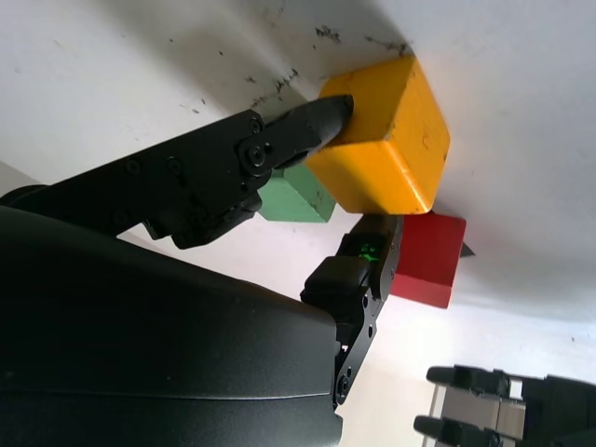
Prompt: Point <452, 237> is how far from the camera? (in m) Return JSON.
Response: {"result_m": 0.233}

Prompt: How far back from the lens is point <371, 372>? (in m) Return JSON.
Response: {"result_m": 0.972}

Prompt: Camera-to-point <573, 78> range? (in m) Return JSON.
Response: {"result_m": 0.135}

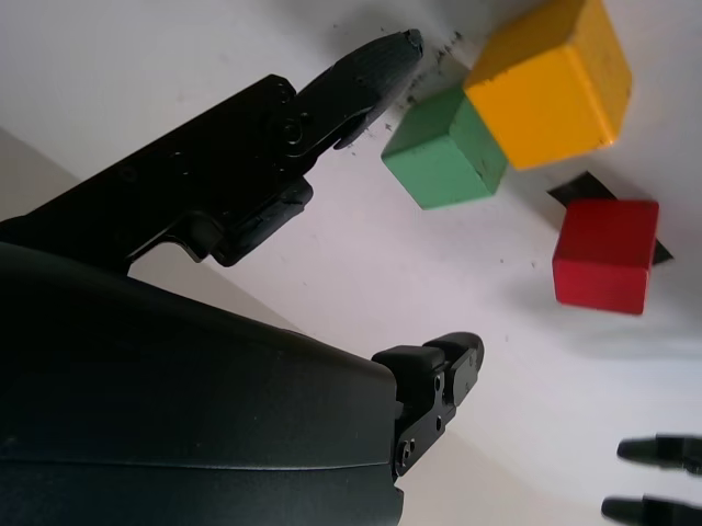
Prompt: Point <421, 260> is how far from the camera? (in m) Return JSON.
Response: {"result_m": 0.396}

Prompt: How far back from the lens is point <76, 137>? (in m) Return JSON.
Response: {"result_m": 0.544}

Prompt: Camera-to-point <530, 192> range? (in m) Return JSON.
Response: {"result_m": 0.274}

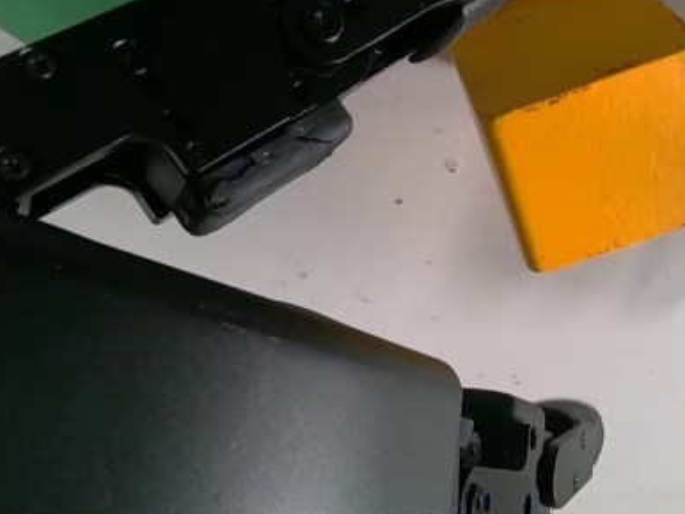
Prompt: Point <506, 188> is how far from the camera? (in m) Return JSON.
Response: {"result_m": 0.146}

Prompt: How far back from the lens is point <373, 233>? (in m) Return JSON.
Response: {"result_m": 0.281}

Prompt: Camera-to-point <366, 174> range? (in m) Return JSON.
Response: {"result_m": 0.261}

